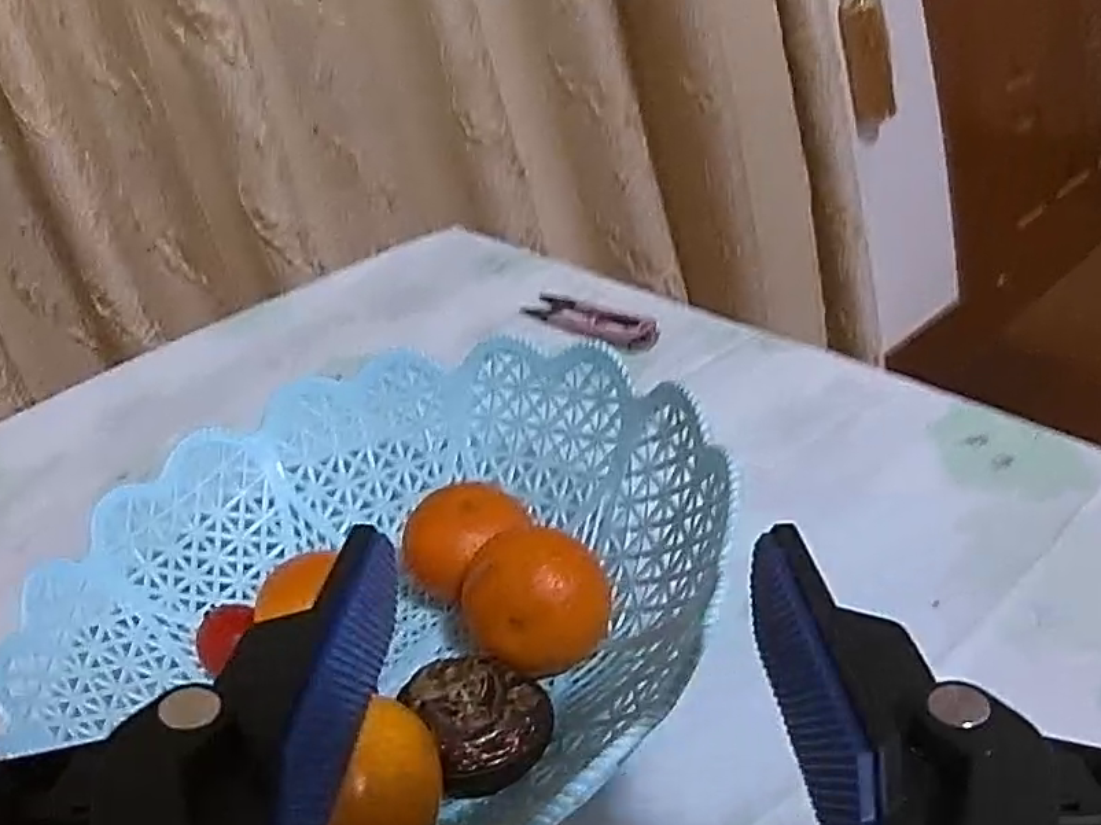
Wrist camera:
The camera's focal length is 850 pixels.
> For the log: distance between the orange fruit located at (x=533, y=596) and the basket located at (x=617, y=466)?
About 57 mm, straight-line.
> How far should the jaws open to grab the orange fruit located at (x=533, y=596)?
About 38 mm.
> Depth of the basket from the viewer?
The camera is 248 mm from the basket.
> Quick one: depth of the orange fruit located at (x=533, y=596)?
It's roughly 202 mm from the lens.
